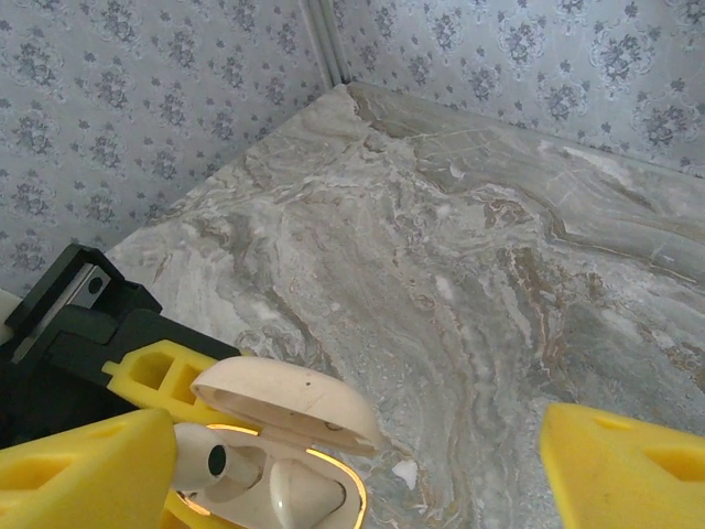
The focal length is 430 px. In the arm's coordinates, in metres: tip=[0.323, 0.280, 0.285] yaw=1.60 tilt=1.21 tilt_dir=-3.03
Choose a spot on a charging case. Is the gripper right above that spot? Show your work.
Charging case: at (302, 408)
Going straight down, the gripper lands at: (366, 440)
Offset right in the image ≈ -0.014 m
Offset up in the image ≈ 0.007 m
Image right, in the arm's axes = (cos(yaw), sin(yaw)) = (cos(1.60), sin(1.60)) = (-0.029, 1.000)
Image up, in the arm's axes = (-sin(yaw), cos(yaw)) = (-1.000, -0.029)
Move = offset right × image right + offset up × image up = -0.014 × (-0.029, 1.000) + 0.007 × (-1.000, -0.029) = (-0.007, -0.014) m
Target = tip + move = (0.323, 0.280) + (-0.007, -0.014) = (0.316, 0.266) m
Length of the move = √((-0.007)² + (-0.014)²) = 0.016 m
Lined up (within 0.02 m)? 0.016 < 0.02, so yes
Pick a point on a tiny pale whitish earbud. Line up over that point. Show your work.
Tiny pale whitish earbud: at (206, 460)
Going straight down, the gripper lands at: (366, 440)
Offset right in the image ≈ -0.037 m
Offset up in the image ≈ -0.003 m
Image right, in the arm's axes = (cos(yaw), sin(yaw)) = (cos(1.60), sin(1.60)) = (-0.029, 1.000)
Image up, in the arm's axes = (-sin(yaw), cos(yaw)) = (-1.000, -0.029)
Move = offset right × image right + offset up × image up = -0.037 × (-0.029, 1.000) + (-0.003) × (-1.000, -0.029) = (0.004, -0.037) m
Target = tip + move = (0.323, 0.280) + (0.004, -0.037) = (0.327, 0.243) m
Length of the move = √(0.004² + (-0.037)²) = 0.037 m
Lined up before the move (within 0.02 m)? 0.037 ≥ 0.02, so no
